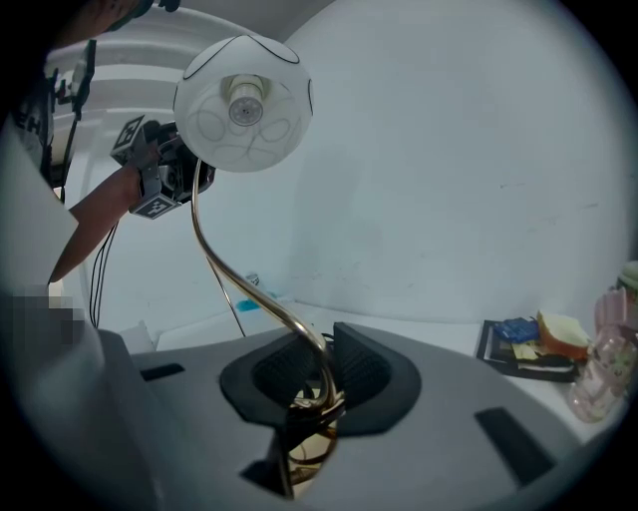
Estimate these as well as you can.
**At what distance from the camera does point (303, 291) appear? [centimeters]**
65.5 cm.

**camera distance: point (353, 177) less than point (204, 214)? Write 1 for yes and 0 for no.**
1

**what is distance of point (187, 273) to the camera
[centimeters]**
54.8 cm.

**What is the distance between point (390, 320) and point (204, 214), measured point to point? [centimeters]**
89.8 cm.

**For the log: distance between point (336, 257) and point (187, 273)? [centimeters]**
66.5 cm.

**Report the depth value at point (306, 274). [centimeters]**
62.3 cm.

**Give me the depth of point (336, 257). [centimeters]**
51.3 cm.

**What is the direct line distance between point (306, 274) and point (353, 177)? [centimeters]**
41.1 cm.

